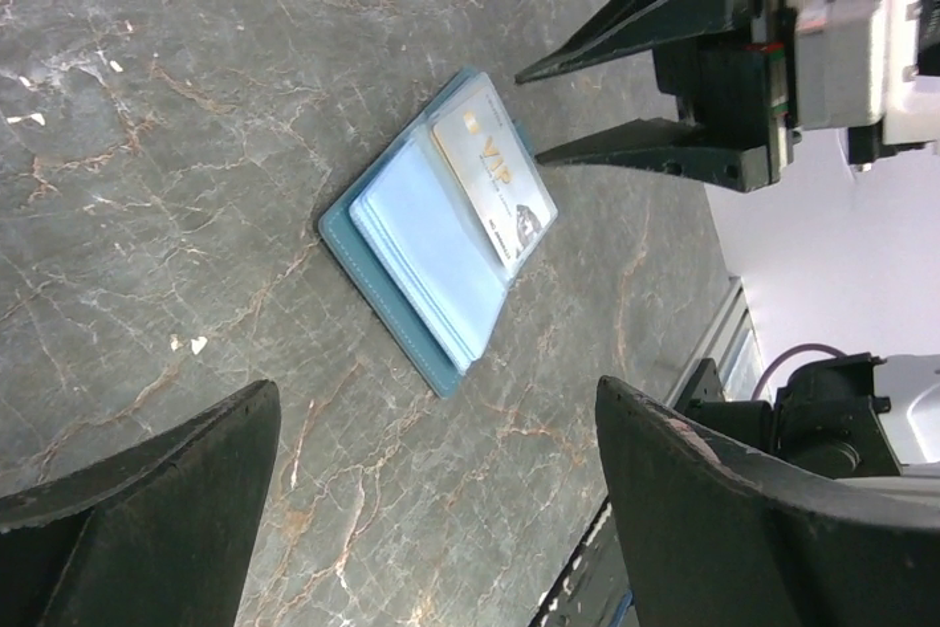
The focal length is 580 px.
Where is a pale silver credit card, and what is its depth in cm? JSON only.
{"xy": [473, 131], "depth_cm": 29.8}
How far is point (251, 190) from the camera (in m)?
0.211
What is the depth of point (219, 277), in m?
0.197
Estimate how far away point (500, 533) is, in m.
0.294
